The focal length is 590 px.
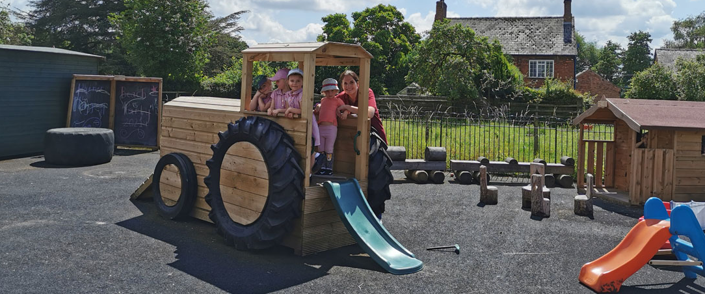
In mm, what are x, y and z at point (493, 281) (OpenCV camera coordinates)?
(1362, 1293, 5732)

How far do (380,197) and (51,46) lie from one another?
42615 millimetres

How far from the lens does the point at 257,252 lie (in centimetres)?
660

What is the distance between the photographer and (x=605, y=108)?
36.8 ft

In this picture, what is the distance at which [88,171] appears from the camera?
40.6 feet

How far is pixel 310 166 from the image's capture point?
6.58 metres

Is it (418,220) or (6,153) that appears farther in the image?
(6,153)

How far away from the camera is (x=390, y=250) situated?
6.22m

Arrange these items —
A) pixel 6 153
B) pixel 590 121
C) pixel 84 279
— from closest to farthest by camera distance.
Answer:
pixel 84 279 → pixel 590 121 → pixel 6 153

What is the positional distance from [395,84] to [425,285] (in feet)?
98.6

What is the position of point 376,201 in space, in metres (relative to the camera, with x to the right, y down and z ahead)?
(0.30, 0.66, 7.26)

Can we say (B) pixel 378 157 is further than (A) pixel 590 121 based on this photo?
No

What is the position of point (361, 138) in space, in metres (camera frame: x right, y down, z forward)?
(0.11, -0.10, 7.16)

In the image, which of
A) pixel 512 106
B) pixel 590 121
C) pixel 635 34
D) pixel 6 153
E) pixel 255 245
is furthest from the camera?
pixel 635 34

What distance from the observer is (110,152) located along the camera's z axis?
13.8m

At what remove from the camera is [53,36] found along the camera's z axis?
4187 cm

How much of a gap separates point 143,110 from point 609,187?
1177 cm

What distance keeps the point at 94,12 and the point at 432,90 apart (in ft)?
87.9

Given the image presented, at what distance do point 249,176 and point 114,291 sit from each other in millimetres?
1986

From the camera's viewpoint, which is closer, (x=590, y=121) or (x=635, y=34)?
(x=590, y=121)

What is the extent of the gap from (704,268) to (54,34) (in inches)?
1755

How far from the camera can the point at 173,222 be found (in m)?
7.97

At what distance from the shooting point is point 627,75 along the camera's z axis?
68215mm
